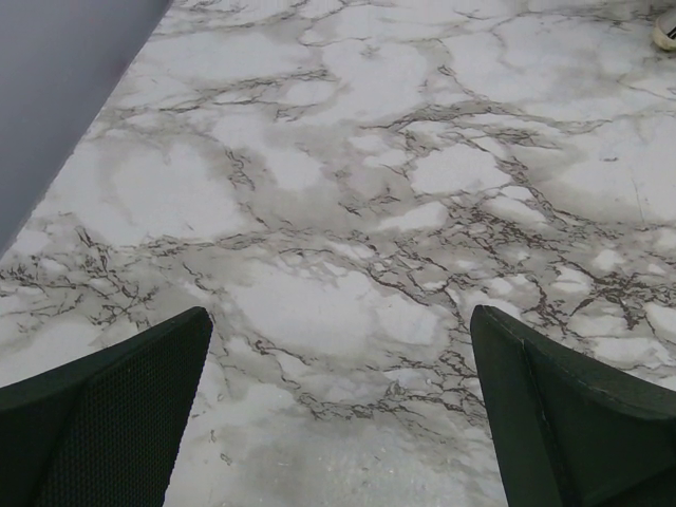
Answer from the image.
Along the viewing direction, how far away is the spot at 44,415?
[1] 159 mm
[2] 74 mm
Answer: [2] 74 mm
How far is the spot at 244,33 located from the spot at 44,415?
[1] 204 mm
[2] 371 mm
[3] 678 mm
Answer: [2] 371 mm
Estimate the distance from the camera to the spot at 611,76.
[1] 303 mm
[2] 489 mm
[3] 188 mm
Answer: [1] 303 mm
is the spot at 244,33 closer than 740 mm to the camera
[1] No
[2] Yes
Answer: [2] Yes
